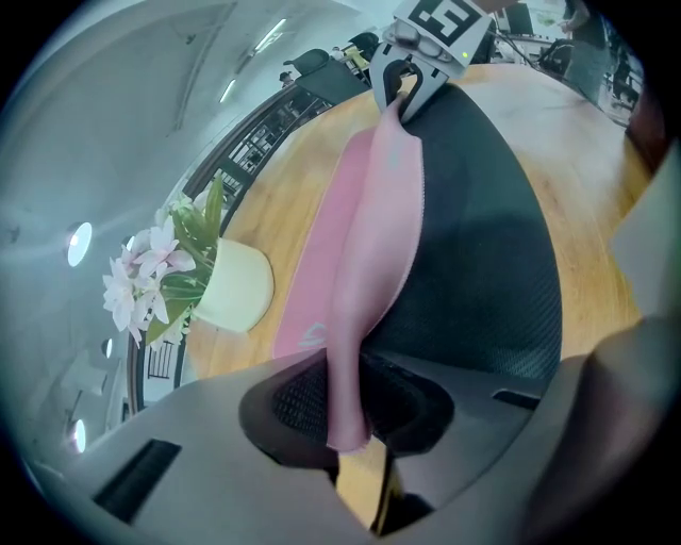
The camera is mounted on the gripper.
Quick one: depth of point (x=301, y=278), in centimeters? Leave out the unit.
17.6

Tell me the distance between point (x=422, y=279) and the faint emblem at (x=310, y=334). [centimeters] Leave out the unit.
10.7

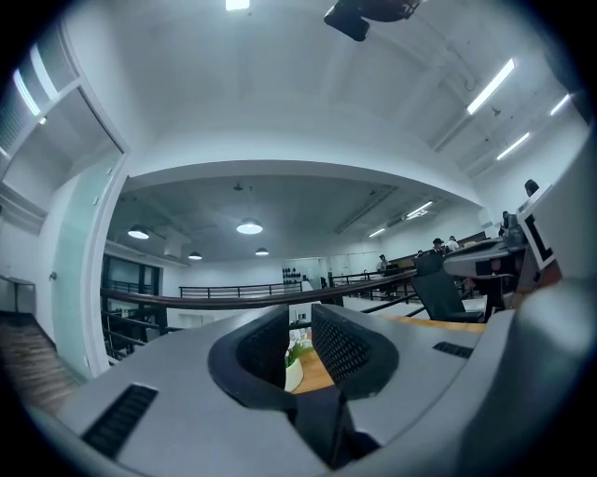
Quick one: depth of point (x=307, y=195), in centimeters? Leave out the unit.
348.0

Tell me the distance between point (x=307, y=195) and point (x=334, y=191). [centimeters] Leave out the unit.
69.7

